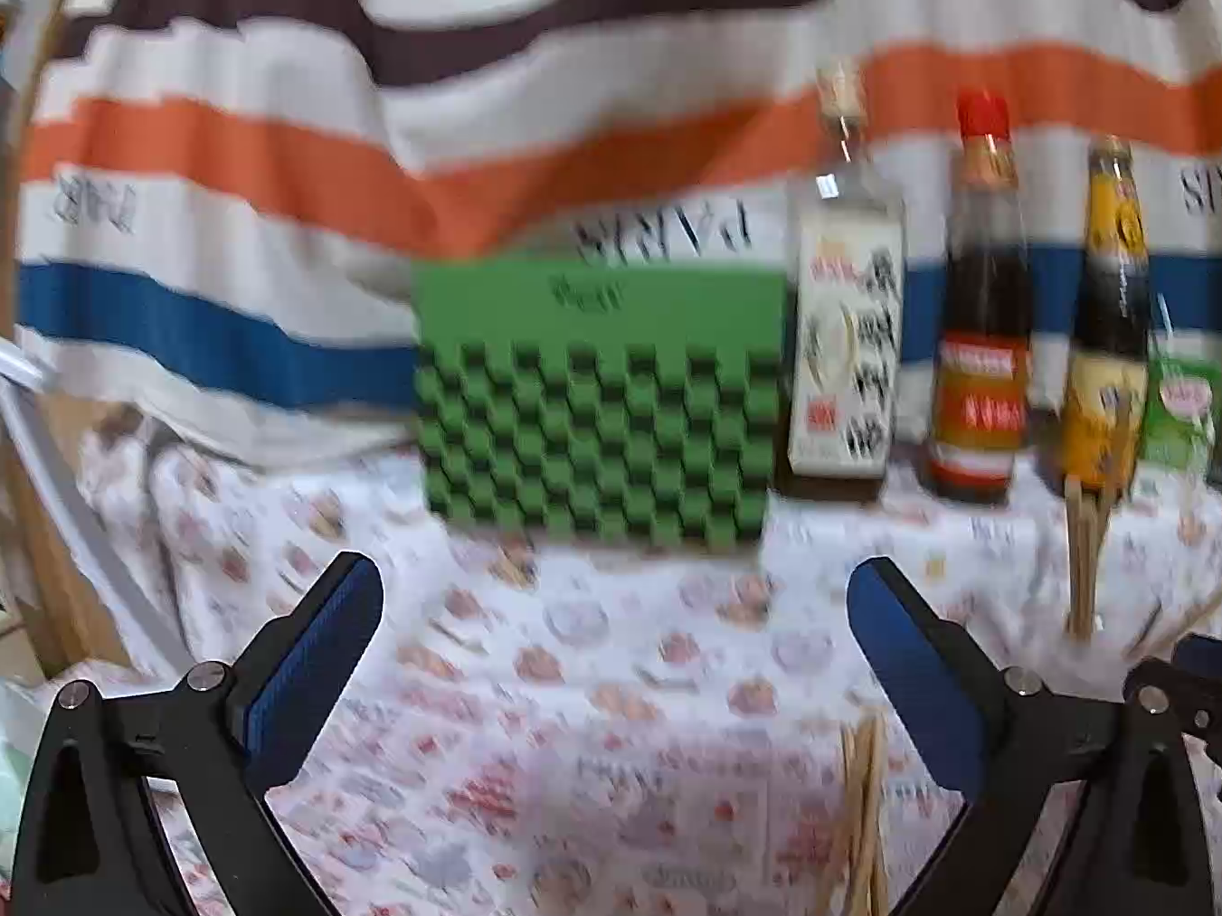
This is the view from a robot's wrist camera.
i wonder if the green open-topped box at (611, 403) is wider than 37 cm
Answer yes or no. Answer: no
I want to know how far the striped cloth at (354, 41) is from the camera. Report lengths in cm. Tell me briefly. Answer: From the lens, the striped cloth at (354, 41) is about 28.1 cm away.
